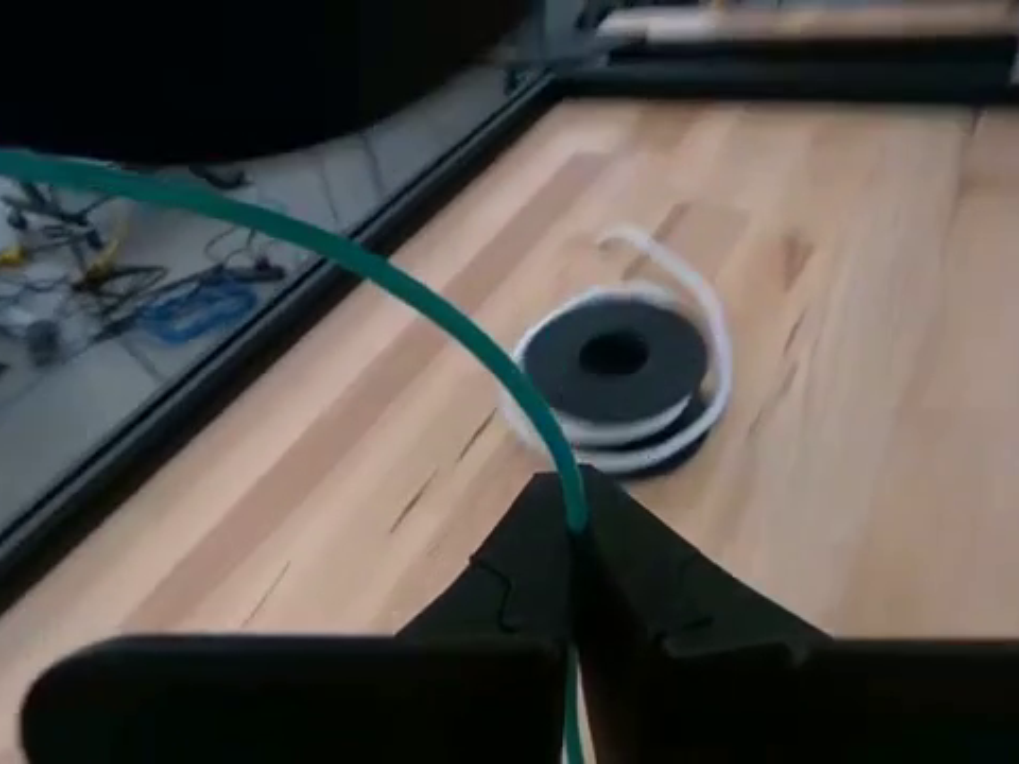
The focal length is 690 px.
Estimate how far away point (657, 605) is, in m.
0.064
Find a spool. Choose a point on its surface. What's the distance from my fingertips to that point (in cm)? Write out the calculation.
Where the fingertips would meet: at (563, 508), depth ≈ 11.0 cm
Spool: at (614, 361), depth ≈ 25.7 cm
Forward = object depth - fingertip depth = 25.7 - 11.0 = 14.7 cm
Right of the fingertips ≈ 3.3 cm
Down from the fingertips ≈ -2.9 cm
Total distance = √(forward² + right² + down²) = √(14.7² + 3.3² + (-2.9)²) = 15.3 cm
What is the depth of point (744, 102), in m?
0.445
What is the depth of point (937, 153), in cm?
35.7
